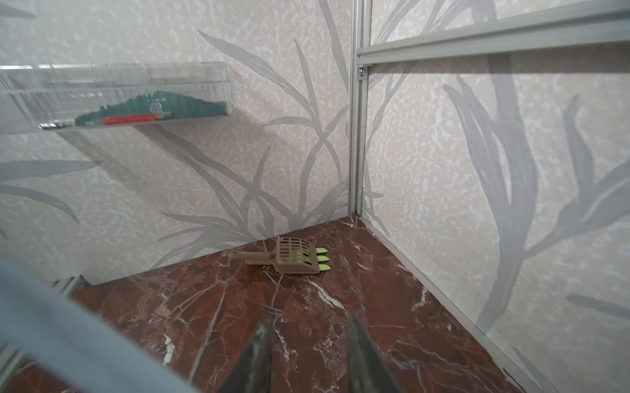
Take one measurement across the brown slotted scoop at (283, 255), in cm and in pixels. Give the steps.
Real span ≈ 19.3 cm
Endpoints: (229, 255), (316, 255)
Span in pixels = 316 − 229 = 87 px
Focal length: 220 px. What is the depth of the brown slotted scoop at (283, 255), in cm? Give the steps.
Depth = focal length × real span ÷ span in pixels = 220 × 19.3 ÷ 87 = 48.8 cm
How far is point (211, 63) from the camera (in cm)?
44.3
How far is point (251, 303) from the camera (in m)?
0.431
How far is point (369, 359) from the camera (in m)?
0.068
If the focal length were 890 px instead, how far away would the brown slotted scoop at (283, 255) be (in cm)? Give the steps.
Depth = focal length × real span ÷ span in pixels = 890 × 19.3 ÷ 87 = 197.4 cm
